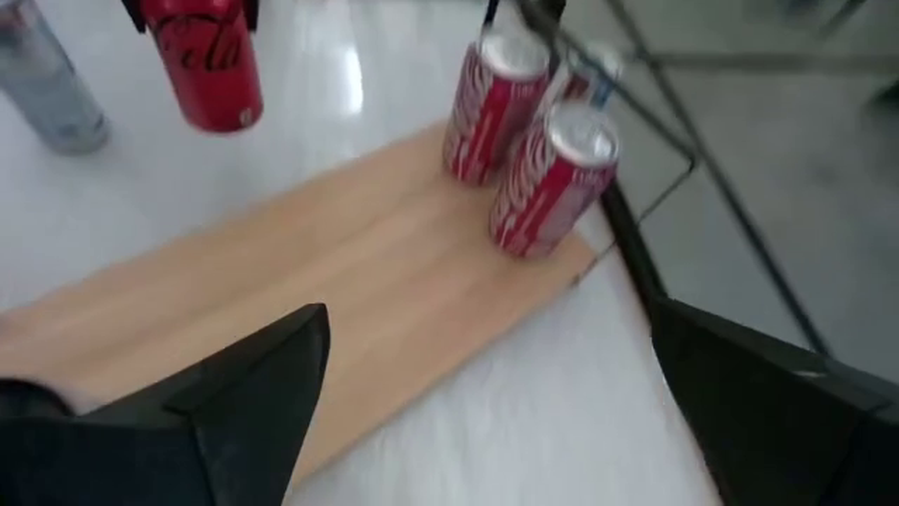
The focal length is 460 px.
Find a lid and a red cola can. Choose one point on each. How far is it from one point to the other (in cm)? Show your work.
Lid: at (582, 134), depth ≈ 30.0 cm
Red cola can: at (198, 27), depth ≈ 28.6 cm
Difference in the image plane ≈ 25.6 cm
Depth difference = 30.0 - 28.6 = 1.4 cm
Distance = √(difference in the image plane² + depth difference²) = √(25.6² + 1.4²) = 25.6 cm
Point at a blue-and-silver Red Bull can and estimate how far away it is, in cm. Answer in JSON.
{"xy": [42, 85], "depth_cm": 35.3}
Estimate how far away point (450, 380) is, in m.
0.37
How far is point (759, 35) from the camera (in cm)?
251.8
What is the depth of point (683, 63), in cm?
219.3
